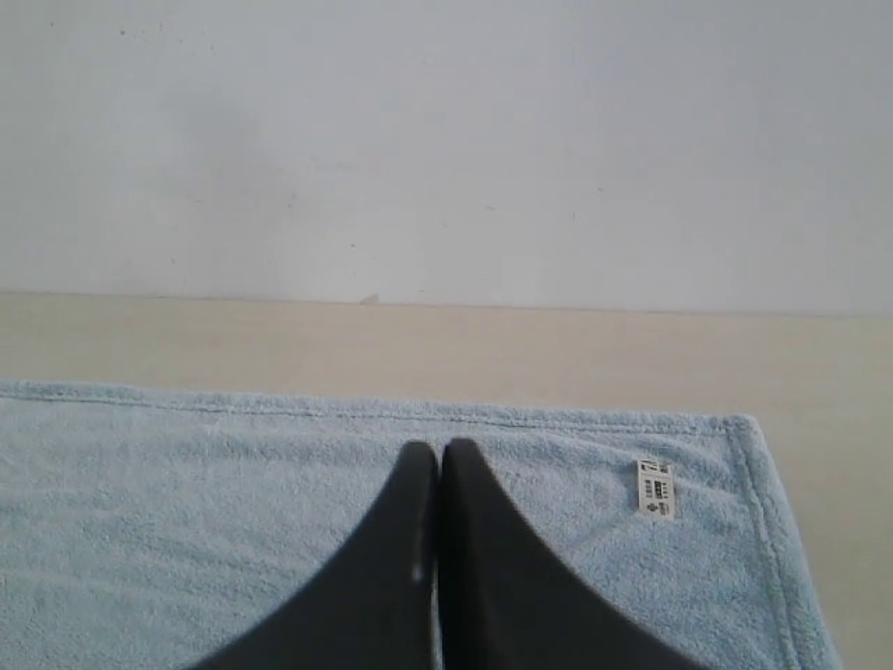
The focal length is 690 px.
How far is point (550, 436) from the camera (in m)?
0.474
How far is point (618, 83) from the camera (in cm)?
57.5
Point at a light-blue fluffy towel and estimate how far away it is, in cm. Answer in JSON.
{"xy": [165, 517], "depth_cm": 41.8}
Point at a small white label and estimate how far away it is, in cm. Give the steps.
Pixel: (656, 475)
Endpoints: (638, 490), (673, 488)
Size in pixels = sqrt((673 - 638)**2 + (490 - 488)**2) = 35 px
Physical size ~ 2.1 cm
Depth = focal length * physical size / size in pixels = 690 * 2.1 / 35 = 41.4 cm
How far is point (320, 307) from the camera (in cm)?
70.0
